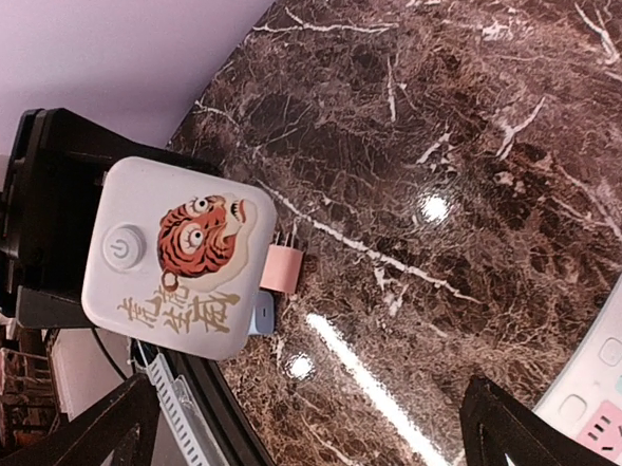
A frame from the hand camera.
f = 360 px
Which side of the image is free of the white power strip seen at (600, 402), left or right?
Left.

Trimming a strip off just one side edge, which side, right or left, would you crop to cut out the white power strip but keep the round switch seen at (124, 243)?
Right.

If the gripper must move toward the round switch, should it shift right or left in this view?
Left.

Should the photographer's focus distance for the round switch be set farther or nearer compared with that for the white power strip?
Nearer.

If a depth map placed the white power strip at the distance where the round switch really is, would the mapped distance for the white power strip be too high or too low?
Too low.

